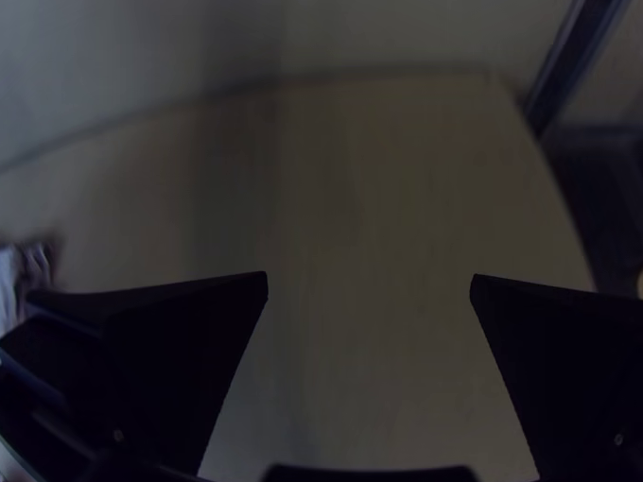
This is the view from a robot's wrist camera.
The spot at [452, 181] closer than 30 inches to the lens?
Answer:
yep
Let me know the depth of the spot at [277, 79].
Answer:
approx. 15.5 inches
I'd like the distance from the camera to the spot at [213, 415].
Answer:
approx. 3.1 inches
